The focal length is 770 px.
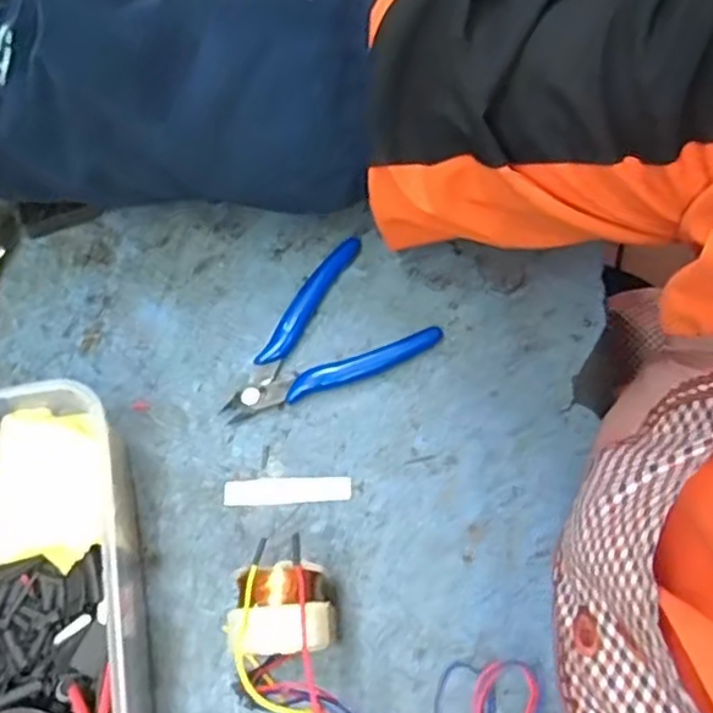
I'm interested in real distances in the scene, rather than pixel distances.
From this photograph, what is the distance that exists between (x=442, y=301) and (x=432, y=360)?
0.121ft

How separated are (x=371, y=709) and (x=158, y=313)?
0.242 m

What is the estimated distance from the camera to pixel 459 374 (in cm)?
43.1

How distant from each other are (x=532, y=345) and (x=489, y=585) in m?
0.132

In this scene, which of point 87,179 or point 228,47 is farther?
point 87,179

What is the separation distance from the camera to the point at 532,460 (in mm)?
410

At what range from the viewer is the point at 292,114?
359mm

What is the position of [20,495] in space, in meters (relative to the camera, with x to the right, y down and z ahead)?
(-0.159, 0.066, 0.371)

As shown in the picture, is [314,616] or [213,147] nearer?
[314,616]

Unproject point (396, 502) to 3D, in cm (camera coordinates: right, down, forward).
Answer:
(2.1, 7.6, 40.7)

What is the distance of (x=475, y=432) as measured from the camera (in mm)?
419

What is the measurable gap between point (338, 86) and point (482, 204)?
0.086 metres

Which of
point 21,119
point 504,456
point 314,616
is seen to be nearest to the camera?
point 314,616

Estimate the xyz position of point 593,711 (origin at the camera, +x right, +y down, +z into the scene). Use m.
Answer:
(0.085, 0.127, 0.280)

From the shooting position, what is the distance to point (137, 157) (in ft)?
1.256

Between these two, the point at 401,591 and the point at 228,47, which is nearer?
the point at 228,47

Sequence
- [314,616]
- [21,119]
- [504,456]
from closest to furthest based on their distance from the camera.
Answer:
[314,616] < [21,119] < [504,456]

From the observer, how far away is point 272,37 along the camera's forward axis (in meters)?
0.352

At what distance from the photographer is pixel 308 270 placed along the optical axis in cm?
45.6

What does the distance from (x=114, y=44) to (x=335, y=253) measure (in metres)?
0.161

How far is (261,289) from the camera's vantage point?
0.451m

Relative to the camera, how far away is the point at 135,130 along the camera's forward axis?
1.213 ft

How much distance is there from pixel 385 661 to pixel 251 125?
0.877ft
